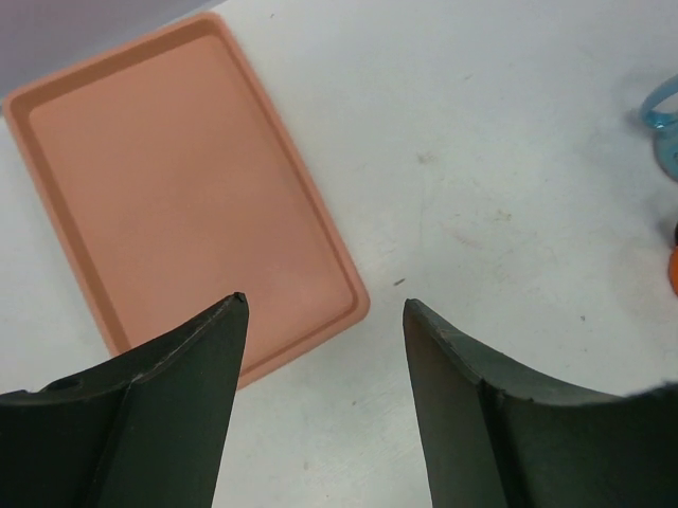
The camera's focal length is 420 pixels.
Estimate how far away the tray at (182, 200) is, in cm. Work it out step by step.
Actual span ≈ 33.8 cm
Edges: (110, 52), (263, 374)
Span in pixels = sqrt((263 - 110)^2 + (374 - 52)^2) = 357 px
Distance = focal length * actual span / span in pixels = 420 * 33.8 / 357 = 39.8 cm
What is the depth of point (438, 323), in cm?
11.3
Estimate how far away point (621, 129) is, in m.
0.430
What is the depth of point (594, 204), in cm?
42.0
